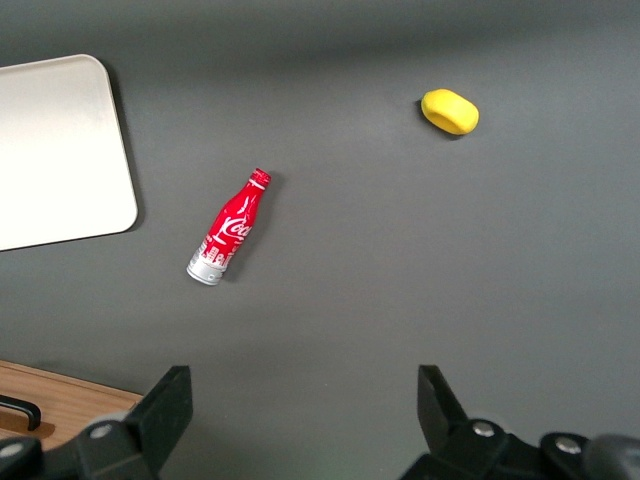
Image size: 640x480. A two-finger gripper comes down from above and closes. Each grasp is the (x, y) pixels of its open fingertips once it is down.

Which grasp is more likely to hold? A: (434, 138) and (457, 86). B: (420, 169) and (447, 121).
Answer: A

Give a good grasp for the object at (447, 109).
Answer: [[421, 122], [475, 101]]

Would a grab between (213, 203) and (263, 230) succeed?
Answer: Yes

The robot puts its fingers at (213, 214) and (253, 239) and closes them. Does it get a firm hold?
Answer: Yes

